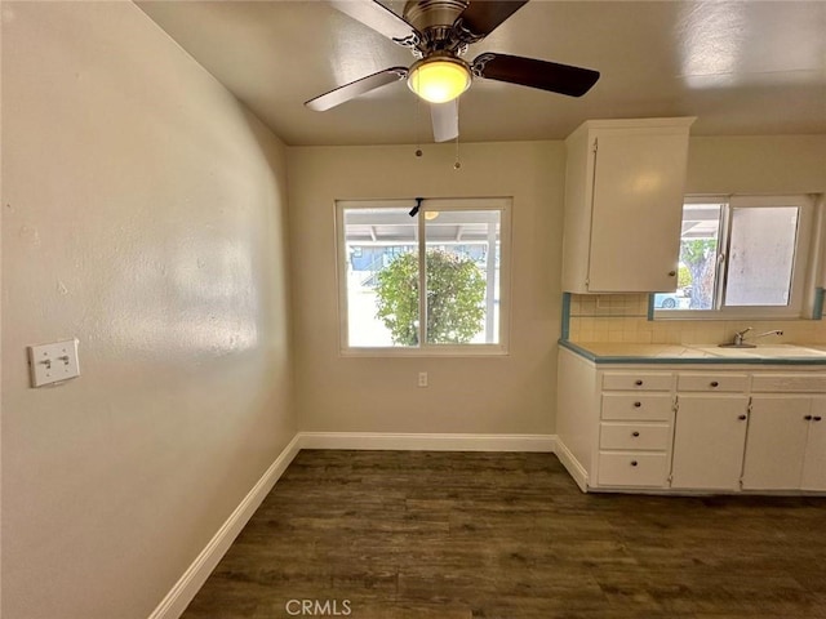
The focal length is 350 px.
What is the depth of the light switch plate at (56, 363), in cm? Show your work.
Edges: (29, 368), (79, 359)
True size ≈ 14.2 cm
Size in the image = √((79 - 29)² + (368 - 359)²) = 51 px
Distance = focal length · true size / size in the image = 350 · 14.2 / 51 = 97.5 cm
